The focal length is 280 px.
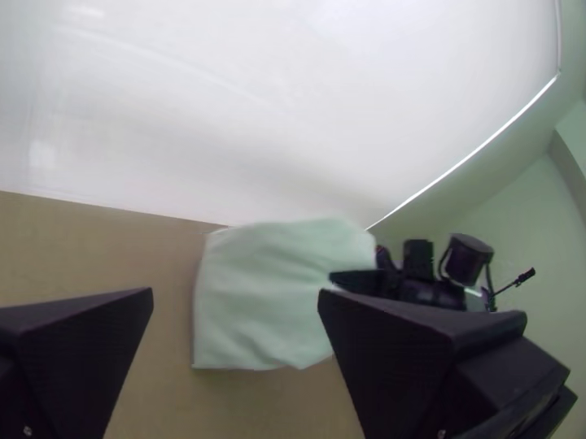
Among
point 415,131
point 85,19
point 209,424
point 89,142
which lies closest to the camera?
point 85,19

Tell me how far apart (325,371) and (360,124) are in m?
0.58

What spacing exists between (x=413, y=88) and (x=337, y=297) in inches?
26.09

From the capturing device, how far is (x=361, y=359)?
80 mm

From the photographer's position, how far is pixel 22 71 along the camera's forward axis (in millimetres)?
224

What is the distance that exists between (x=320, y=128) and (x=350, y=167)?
21.0cm

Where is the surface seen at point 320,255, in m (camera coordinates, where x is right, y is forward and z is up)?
(0.035, 0.350, -0.045)

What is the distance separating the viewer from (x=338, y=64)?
46.9 cm

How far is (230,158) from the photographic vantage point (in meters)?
0.59

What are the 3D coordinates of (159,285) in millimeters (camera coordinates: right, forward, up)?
(-210, 402, -107)

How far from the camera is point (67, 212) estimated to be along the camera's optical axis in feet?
1.11

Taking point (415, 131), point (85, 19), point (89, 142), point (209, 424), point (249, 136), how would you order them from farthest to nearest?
point (415, 131)
point (249, 136)
point (89, 142)
point (209, 424)
point (85, 19)

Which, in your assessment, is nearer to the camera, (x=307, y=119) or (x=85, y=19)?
(x=85, y=19)

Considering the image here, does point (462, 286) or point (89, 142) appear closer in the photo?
point (462, 286)

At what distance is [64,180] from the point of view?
1.415 ft

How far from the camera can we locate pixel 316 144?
0.65 meters

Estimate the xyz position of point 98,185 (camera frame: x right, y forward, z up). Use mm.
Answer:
(-406, 486, 75)

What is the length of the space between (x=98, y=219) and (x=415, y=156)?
90.0 cm

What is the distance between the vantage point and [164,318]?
0.38 m

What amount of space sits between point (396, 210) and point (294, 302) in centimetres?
97.7

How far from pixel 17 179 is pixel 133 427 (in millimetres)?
524

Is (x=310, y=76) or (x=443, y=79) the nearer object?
(x=310, y=76)

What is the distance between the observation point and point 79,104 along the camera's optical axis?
32.9 cm
